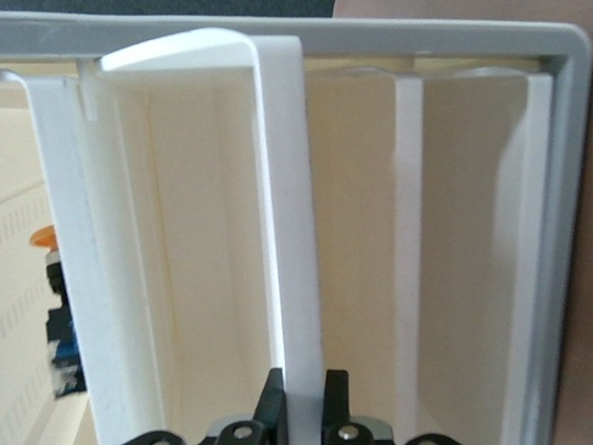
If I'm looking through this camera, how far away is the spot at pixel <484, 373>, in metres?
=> I'd say 0.273 metres.
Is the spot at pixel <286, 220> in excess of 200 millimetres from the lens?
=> No
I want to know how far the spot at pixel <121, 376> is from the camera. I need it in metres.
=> Looks like 0.188 metres.
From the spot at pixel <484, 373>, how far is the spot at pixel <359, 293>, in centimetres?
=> Around 9.2 centimetres.
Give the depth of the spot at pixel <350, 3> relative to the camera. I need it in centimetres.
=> About 53.3 centimetres.
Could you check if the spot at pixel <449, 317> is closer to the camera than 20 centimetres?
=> No
